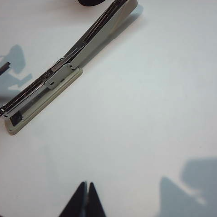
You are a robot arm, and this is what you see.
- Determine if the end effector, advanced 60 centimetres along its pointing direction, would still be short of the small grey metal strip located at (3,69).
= No.
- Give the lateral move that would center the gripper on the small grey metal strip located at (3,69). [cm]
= left 17.4
